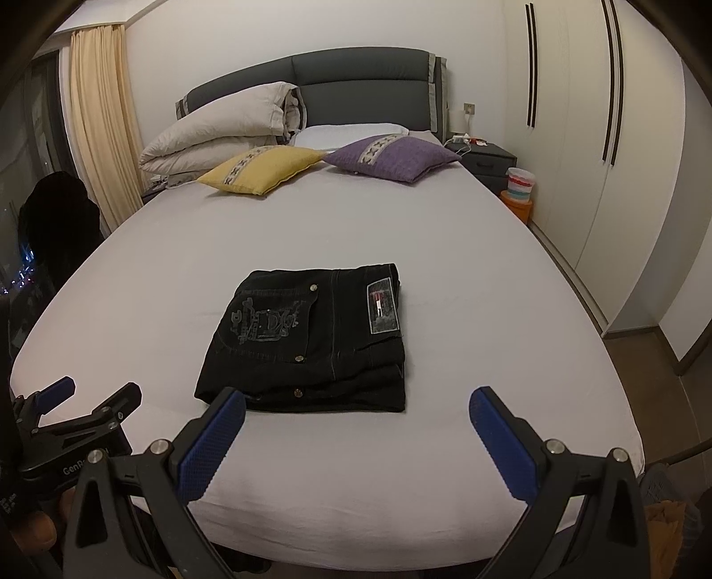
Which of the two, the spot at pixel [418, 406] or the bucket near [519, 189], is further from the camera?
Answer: The bucket near [519, 189]
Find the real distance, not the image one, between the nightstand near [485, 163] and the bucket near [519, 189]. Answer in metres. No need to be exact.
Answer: Approximately 0.27 metres
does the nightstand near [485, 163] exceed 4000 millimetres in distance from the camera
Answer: No
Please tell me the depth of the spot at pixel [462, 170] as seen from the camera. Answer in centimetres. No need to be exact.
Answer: Approximately 102 centimetres
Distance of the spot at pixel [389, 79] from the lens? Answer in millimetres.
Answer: Approximately 1516 millimetres
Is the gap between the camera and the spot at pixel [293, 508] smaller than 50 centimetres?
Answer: Yes
